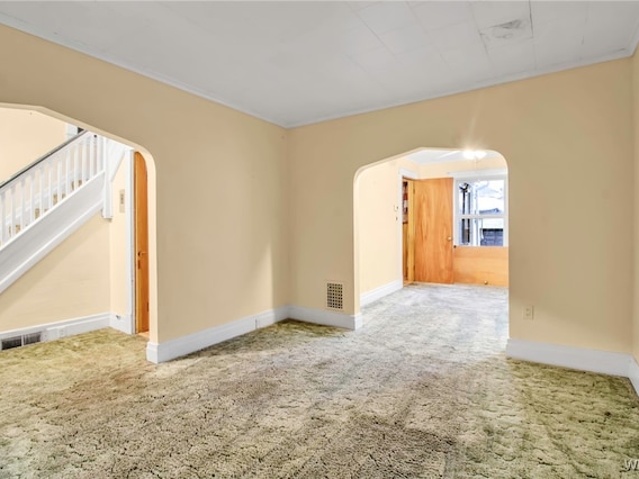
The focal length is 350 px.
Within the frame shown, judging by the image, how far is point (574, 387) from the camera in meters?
2.51

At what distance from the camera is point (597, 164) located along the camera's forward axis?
2727 millimetres

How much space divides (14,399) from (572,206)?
455 centimetres

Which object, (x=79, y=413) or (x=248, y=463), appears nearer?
(x=248, y=463)

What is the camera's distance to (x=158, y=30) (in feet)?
7.85

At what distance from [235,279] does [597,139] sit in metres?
3.61

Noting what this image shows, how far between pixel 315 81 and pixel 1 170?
4948 mm

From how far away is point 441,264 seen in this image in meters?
7.21

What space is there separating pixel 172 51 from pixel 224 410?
8.62ft

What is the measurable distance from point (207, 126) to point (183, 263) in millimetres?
1409

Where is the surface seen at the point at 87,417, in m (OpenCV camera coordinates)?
(-1.49, 1.15, 2.30)

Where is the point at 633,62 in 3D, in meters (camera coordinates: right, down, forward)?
(2.37, -1.33, 2.53)

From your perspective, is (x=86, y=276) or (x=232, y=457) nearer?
(x=232, y=457)

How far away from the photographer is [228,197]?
3846 mm

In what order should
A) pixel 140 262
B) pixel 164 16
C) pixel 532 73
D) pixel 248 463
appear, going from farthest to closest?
pixel 140 262 > pixel 532 73 > pixel 164 16 > pixel 248 463

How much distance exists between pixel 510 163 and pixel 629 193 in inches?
35.4

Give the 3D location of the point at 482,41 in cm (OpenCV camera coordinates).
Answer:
(118, -144, 248)

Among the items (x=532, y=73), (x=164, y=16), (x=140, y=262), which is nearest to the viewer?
(x=164, y=16)

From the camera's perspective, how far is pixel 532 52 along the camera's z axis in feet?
8.63

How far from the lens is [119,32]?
242cm

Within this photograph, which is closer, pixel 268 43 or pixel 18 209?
pixel 268 43

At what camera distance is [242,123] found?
3.98 metres

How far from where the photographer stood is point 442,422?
2126 mm
